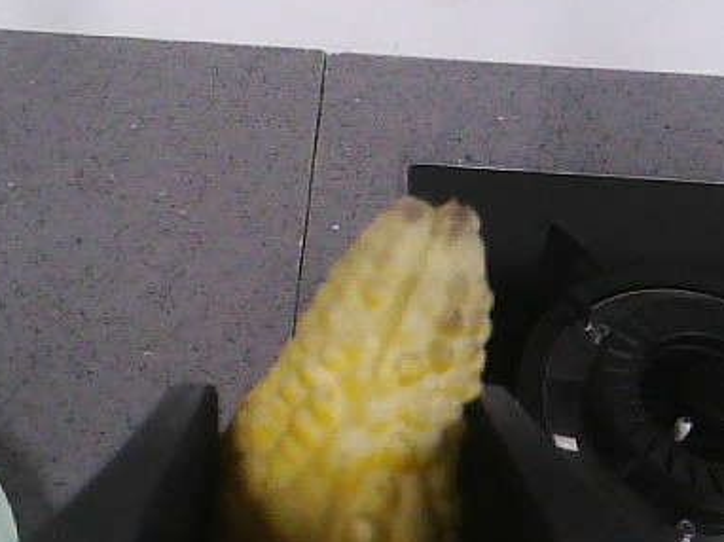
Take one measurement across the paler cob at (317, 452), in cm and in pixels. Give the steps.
True size ≈ 2.8 cm
Edge pixels: (223, 445), (458, 463)
Apparent size = √((458 − 223)² + (463 − 445)²) = 236 px
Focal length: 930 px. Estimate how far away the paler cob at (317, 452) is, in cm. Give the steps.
Distance from the camera = focal length × true size ÷ apparent size = 930 × 2.8 ÷ 236 = 11.0 cm
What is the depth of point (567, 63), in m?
0.657
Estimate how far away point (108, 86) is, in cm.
63.6
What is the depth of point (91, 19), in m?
0.657
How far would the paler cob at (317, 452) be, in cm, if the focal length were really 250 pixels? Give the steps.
Distance from the camera = focal length × true size ÷ apparent size = 250 × 2.8 ÷ 236 = 3.0 cm
